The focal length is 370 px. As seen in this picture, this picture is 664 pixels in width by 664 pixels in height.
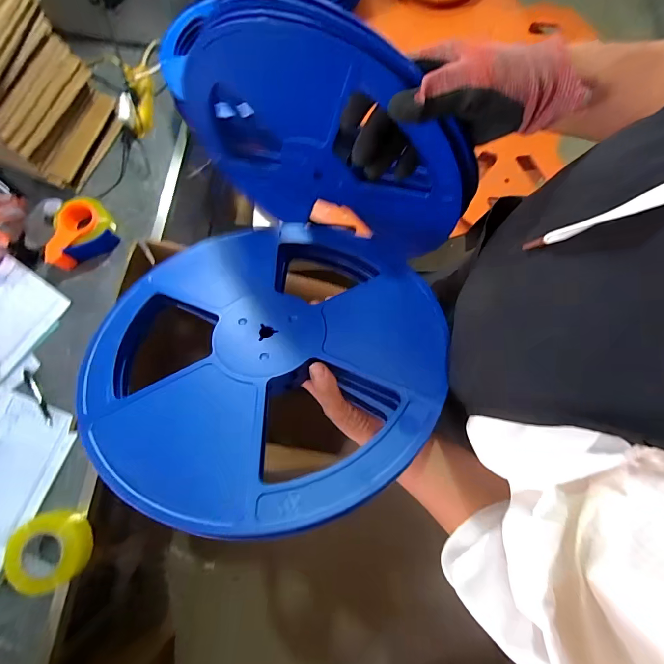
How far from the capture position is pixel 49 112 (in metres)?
0.809

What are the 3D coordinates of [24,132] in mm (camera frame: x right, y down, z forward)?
(-656, -426, 782)

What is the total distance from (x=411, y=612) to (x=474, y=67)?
165.6cm

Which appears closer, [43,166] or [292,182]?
[292,182]

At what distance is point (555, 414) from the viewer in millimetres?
182

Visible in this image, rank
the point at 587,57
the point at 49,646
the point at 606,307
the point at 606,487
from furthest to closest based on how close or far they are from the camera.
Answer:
the point at 49,646 > the point at 587,57 > the point at 606,307 > the point at 606,487

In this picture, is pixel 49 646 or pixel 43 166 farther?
pixel 43 166

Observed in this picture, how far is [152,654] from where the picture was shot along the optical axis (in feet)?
3.182

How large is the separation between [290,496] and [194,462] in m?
0.081

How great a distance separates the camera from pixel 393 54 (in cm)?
26.5

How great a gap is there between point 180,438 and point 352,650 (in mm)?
1382

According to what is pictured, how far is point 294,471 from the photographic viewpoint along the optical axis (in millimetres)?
679

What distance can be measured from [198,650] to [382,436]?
4.993ft

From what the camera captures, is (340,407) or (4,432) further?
(4,432)

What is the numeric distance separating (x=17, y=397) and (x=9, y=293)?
0.246 m

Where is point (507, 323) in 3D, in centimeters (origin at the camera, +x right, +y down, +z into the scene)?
(11.3, -0.6, 23.7)

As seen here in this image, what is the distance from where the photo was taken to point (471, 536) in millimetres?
295

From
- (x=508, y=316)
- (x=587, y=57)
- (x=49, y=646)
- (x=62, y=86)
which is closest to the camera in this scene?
(x=508, y=316)

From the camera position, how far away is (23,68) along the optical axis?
2.452ft

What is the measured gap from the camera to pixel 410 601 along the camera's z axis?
1388 millimetres

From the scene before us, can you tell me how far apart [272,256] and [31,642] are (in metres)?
0.935

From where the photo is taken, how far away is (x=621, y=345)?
0.563 feet

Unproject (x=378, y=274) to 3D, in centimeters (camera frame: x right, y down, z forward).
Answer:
(4.9, -5.9, 37.9)
